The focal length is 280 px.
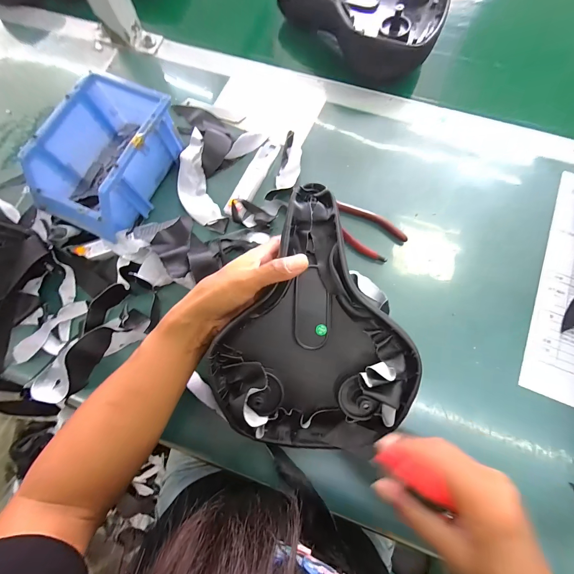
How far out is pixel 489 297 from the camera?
0.33 m

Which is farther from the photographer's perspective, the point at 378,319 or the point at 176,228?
the point at 176,228

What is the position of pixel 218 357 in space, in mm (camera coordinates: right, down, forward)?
(-61, 63, 250)

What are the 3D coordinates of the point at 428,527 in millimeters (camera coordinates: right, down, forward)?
(96, 164, 189)

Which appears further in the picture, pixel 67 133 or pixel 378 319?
pixel 67 133

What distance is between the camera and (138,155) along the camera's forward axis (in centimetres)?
32.3

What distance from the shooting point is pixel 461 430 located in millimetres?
298

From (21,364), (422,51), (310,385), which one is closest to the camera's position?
(310,385)

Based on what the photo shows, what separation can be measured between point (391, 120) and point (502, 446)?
16.65 inches

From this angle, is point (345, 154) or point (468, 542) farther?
point (345, 154)

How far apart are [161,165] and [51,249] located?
0.547 feet

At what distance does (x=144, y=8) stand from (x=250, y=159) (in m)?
0.44

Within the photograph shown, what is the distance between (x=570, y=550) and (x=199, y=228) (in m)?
0.53

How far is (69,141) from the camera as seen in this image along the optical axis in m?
0.35

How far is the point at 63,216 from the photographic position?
0.34 metres

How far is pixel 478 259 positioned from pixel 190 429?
40.7 centimetres

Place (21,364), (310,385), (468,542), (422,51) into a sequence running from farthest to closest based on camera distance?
(422,51)
(21,364)
(310,385)
(468,542)

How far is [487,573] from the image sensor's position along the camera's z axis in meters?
0.17

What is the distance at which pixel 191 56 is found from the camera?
469mm

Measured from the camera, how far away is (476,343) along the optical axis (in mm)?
321

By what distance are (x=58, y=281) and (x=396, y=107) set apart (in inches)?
20.06

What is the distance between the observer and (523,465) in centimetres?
29.2

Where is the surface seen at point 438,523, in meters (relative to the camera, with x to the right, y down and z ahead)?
(0.102, 0.160, 0.188)
